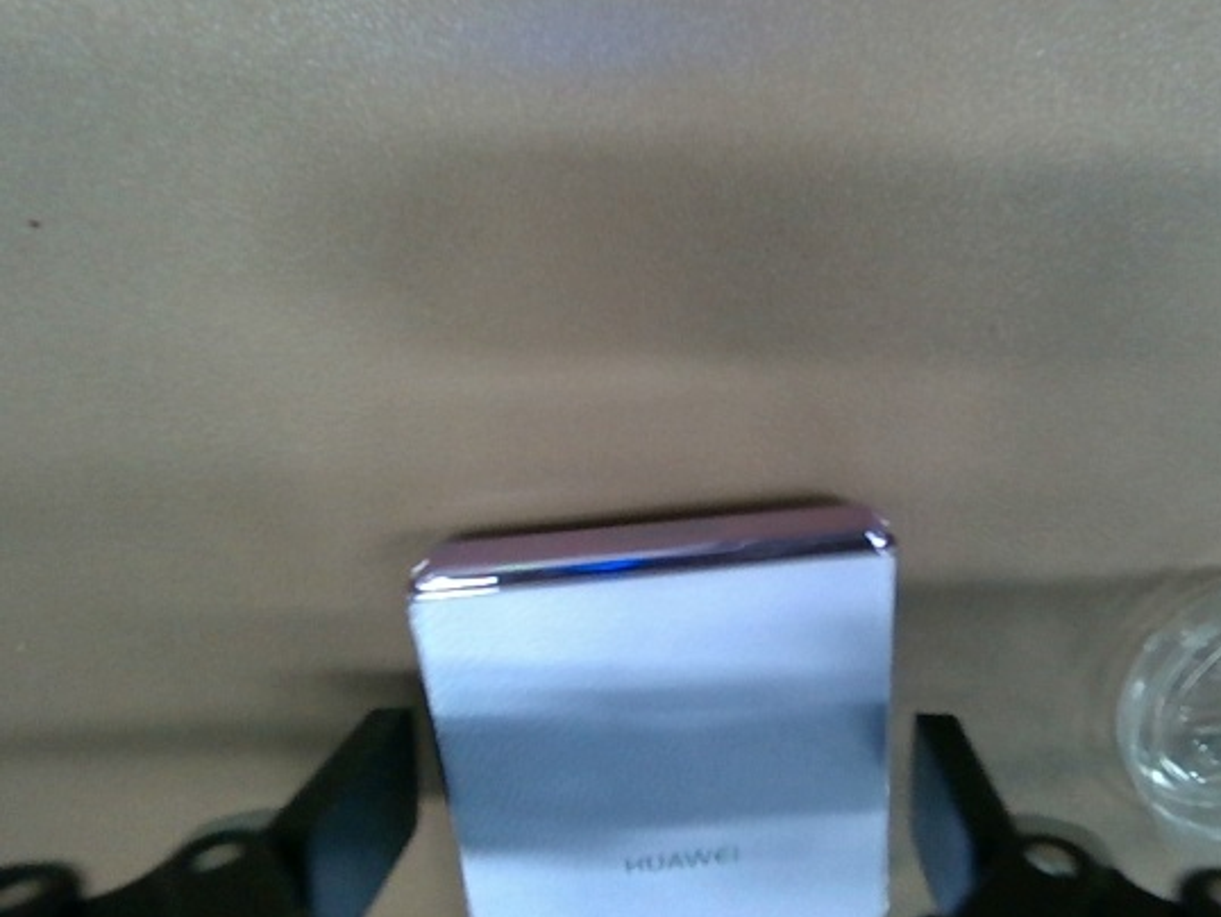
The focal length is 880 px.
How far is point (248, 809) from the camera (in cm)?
16.0
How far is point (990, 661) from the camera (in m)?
0.17
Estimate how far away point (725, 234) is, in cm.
13.7
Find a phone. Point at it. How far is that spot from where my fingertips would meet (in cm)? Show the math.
Where the fingertips would meet: pixel (674, 738), depth ≈ 16.4 cm
Phone: pixel (659, 693), depth ≈ 14.3 cm
Ahead = object depth - fingertip depth = 14.3 - 16.4 = -2.1 cm
Right of the fingertips ≈ -0.1 cm
Down from the fingertips ≈ -1.5 cm
Total distance = sqrt(ahead^2 + right^2 + down^2) = sqrt((-2.1)^2 + (-0.1)^2 + (-1.5)^2) = 2.6 cm
